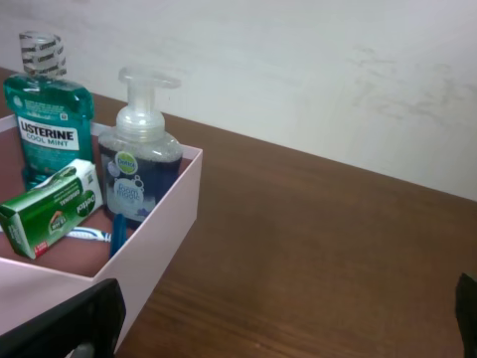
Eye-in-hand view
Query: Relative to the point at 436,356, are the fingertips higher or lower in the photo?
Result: In the photo, the fingertips appear higher than the point at 436,356.
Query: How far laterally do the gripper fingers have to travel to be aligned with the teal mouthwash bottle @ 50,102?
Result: 21.5 centimetres to the left, roughly.
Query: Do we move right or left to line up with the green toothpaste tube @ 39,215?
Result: It's left for the green toothpaste tube @ 39,215.
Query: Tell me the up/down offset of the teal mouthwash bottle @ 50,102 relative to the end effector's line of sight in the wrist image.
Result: 1.1 centimetres up in the wrist view.
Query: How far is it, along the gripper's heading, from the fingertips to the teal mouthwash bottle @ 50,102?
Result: 22.8 centimetres along the approach axis.
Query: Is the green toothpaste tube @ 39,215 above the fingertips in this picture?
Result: Yes.
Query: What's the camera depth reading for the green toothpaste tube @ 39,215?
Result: Approximately 27.6 centimetres.
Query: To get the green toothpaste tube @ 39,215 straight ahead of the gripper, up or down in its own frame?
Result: The gripper should go down.
